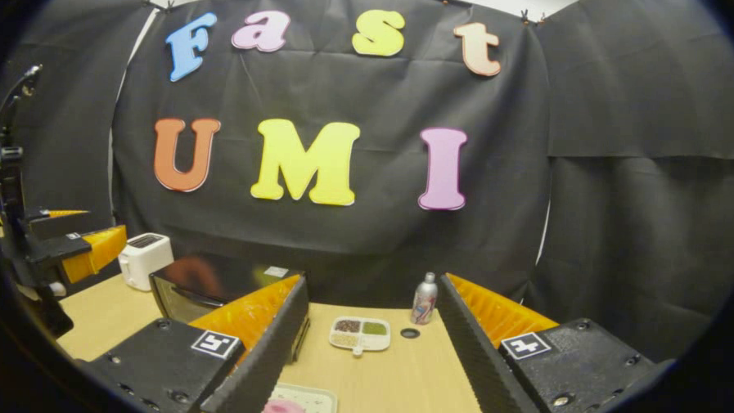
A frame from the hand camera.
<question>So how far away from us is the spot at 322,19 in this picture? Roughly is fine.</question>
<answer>73 centimetres</answer>
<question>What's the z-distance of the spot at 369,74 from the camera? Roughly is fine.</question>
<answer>77 centimetres</answer>
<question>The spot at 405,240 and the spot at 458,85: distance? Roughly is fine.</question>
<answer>63 centimetres</answer>
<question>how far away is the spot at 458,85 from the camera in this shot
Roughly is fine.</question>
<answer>77 centimetres</answer>
